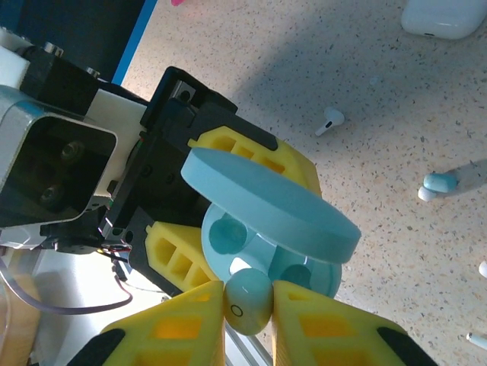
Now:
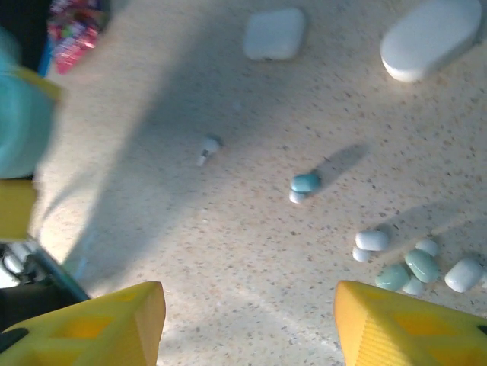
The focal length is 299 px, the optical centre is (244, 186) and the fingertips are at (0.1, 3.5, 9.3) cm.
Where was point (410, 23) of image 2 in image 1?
out of view
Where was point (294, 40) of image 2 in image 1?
[470, 19]
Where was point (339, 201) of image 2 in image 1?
[475, 210]
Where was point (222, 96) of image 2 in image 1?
[358, 66]
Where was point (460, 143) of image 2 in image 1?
out of view
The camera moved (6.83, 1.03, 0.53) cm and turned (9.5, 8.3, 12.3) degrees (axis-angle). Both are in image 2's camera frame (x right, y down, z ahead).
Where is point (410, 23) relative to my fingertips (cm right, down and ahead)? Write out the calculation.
In image 1: out of view, so can't triangulate
Estimated depth ≈ 19.8 cm
Right of the camera ≈ 11.2 cm
Down from the camera ≈ -10.9 cm
Offset = (right, down, depth) − fingertips = (11.2, -10.9, 19.8) − (0.1, 3.5, 9.3) = (11.1, -14.4, 10.5) cm
Between the fingers? no
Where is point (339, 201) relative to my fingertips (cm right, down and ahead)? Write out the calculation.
In image 1: (475, 210)
Lens distortion: small
Without the rotation = (475, 210) rotated by (-9.5, -8.3, -12.3) degrees = (420, 214)
Disparity in x = 420 − 339 = 81 px
Pixels from centre = 420 − 244 = 176 px
Depth = (focal length × move right − pixels from centre × move ahead) / disparity = (299 × 6.83 − 176 × 0.53) / 81 = (2042.17 − 93.28) / 81 = 1948.89 / 81 = 24.1 cm
Right of the camera = (x − centre x) × depth / focal length = (339 − 244) × 24.1 / 299 = 7.7 cm
Down from the camera = (y − centre y) × depth / focal length = (201 − 186) × 24.1 / 299 = 1.2 cm
Offset = (right, down, depth) − fingertips = (7.7, 1.2, 24.1) − (0.1, 3.5, 9.3) = (7.6, -2.3, 14.8) cm
Between the fingers? no
